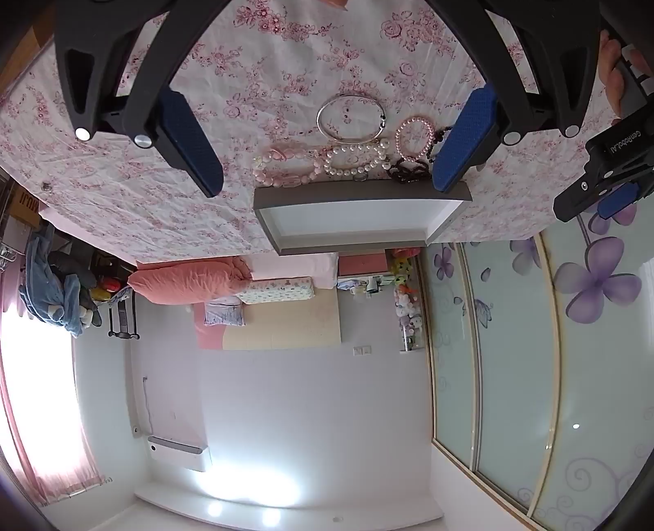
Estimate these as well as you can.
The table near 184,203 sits 0.34 meters from the camera.
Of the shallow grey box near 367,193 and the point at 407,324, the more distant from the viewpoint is the point at 407,324.
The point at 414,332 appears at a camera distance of 2.23 meters.
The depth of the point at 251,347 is 2.33 meters.
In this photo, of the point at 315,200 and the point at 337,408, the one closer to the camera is the point at 315,200.
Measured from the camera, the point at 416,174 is 0.33 meters away.
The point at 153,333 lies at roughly 2.41 meters from the camera.
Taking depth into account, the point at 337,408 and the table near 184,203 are 2.44 meters apart.
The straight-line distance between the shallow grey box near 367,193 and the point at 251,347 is 2.33 meters.
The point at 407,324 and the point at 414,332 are 0.12 meters apart.
